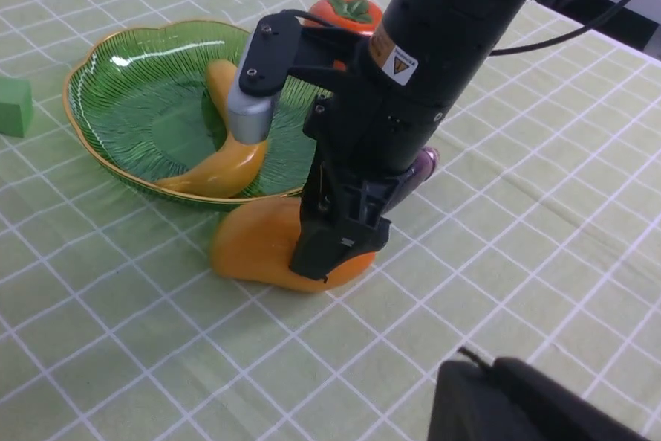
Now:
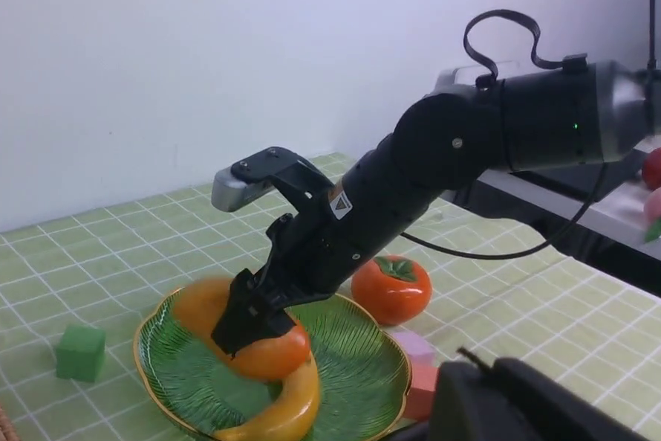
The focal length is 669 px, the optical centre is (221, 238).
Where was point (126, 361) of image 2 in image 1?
[58, 115]
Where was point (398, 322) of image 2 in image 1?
hidden
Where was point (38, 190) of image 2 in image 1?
out of view
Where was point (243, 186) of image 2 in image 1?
moved
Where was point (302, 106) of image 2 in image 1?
out of view
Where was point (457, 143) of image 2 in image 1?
moved
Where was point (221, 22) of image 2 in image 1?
out of view
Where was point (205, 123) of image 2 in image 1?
out of view
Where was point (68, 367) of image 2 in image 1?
out of view
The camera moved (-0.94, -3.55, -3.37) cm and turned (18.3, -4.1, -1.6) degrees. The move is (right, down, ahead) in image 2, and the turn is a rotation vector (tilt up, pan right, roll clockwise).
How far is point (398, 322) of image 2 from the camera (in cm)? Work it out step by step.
In image 1: hidden, so can't triangulate
Estimated depth ≈ 69.2 cm
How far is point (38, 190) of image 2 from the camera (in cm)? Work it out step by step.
In image 1: out of view, so can't triangulate
Estimated depth ≈ 81.4 cm
